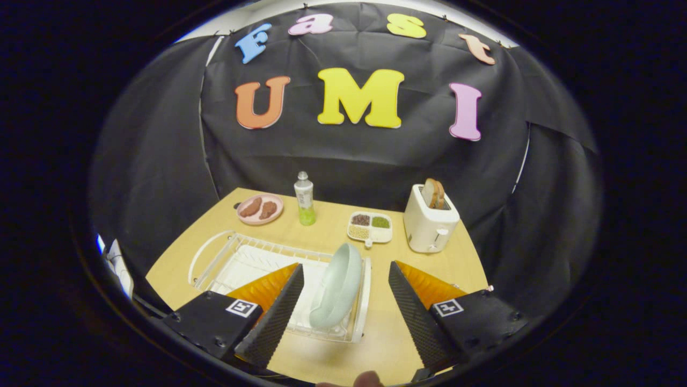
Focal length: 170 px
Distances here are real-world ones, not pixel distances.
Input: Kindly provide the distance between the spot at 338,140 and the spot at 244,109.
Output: 512 mm
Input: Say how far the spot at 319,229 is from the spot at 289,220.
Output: 132 mm
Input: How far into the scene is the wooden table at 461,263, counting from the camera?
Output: 460 mm
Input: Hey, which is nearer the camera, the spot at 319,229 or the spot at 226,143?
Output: the spot at 319,229
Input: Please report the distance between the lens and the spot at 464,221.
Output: 832 mm
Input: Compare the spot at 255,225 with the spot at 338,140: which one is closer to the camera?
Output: the spot at 255,225
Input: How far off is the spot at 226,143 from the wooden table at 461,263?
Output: 1230 mm
